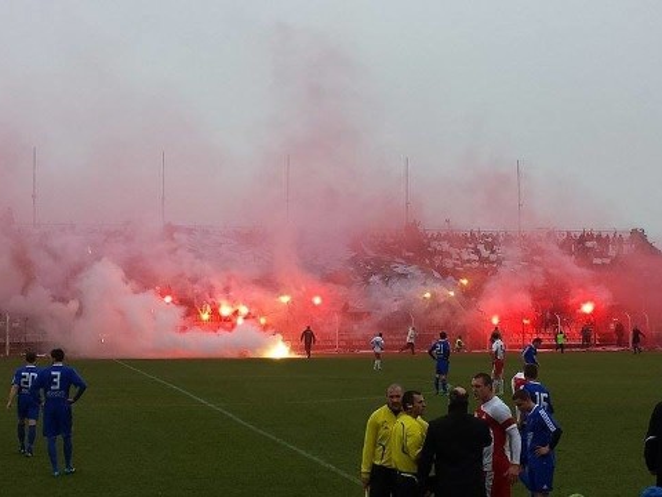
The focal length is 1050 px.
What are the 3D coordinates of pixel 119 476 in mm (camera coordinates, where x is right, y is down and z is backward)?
(-3215, 3468, -16065)

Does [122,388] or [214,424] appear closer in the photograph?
[214,424]

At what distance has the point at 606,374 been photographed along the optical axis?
37841 millimetres

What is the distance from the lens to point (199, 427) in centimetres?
2227

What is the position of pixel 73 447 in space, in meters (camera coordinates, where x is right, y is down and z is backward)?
(-4.75, 3.68, -19.57)

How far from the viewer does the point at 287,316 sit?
70.3m

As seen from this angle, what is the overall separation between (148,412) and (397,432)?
16551 mm

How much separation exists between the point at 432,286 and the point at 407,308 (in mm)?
2738

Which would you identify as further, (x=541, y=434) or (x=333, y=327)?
(x=333, y=327)

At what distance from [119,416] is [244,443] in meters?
6.35

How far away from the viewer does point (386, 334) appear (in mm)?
69233

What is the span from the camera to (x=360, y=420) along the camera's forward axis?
23053 mm

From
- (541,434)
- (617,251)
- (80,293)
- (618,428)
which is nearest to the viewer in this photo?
(541,434)

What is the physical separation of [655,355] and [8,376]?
31.9m

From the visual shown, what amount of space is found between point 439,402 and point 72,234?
1959 inches

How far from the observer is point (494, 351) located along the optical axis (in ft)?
101

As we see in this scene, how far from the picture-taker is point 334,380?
35.8 metres

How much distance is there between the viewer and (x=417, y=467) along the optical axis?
9.89 metres

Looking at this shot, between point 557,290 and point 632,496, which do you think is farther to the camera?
point 557,290

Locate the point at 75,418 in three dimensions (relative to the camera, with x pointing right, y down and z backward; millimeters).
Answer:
(-5910, 3937, -24471)

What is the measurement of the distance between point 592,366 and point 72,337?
33268 millimetres

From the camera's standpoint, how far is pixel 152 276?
7014 cm

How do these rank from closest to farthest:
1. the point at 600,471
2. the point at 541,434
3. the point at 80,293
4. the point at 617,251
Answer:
the point at 541,434 < the point at 600,471 < the point at 80,293 < the point at 617,251
